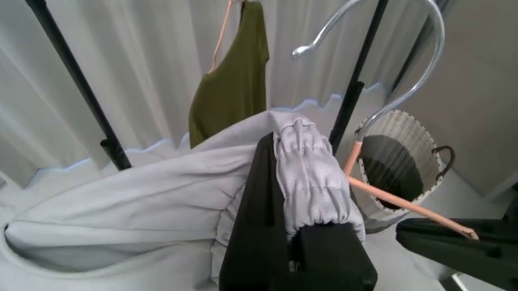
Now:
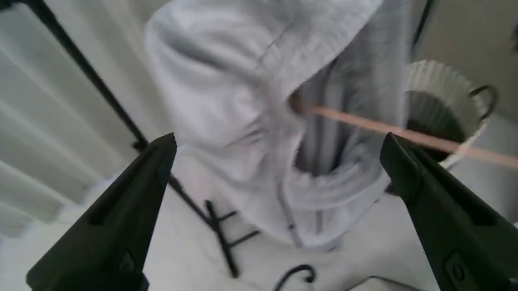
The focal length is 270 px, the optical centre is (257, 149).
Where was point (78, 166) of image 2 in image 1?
[34, 147]
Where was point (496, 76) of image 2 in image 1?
[456, 136]
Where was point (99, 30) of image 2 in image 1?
[88, 13]
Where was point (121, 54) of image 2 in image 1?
[107, 42]
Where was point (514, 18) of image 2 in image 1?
[476, 89]
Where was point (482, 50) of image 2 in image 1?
[448, 110]
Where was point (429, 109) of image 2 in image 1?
[395, 155]
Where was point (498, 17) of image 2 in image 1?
[464, 85]
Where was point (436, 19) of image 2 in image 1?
[414, 73]
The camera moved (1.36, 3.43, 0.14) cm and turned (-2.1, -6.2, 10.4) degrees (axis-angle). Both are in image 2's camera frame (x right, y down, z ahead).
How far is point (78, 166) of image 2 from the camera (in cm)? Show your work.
Match in image 1: (34, 147)
Lens distortion: small
Without the rotation = (34, 147) rotated by (2.1, 6.2, -10.4) degrees = (82, 172)
Shift in y = 172 − 166 = 6 px, too small to triangulate
Depth ≈ 140.5 cm
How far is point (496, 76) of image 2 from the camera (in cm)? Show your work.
Match in image 1: (456, 136)
Lens distortion: small
Without the rotation = (456, 136) rotated by (2.1, 6.2, -10.4) degrees = (499, 82)
Shift in y = 82 − 76 = 6 px, too small to triangulate
Depth ≈ 139.6 cm
